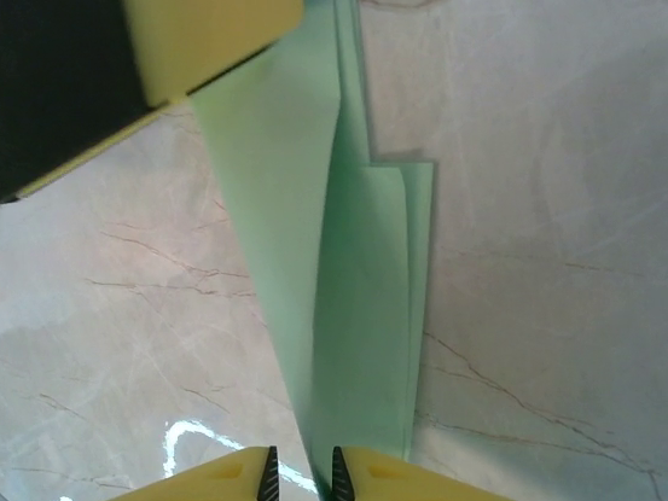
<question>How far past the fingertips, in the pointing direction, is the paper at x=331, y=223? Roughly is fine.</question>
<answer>3 cm</answer>
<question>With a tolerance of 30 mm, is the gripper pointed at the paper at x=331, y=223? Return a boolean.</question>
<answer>false</answer>
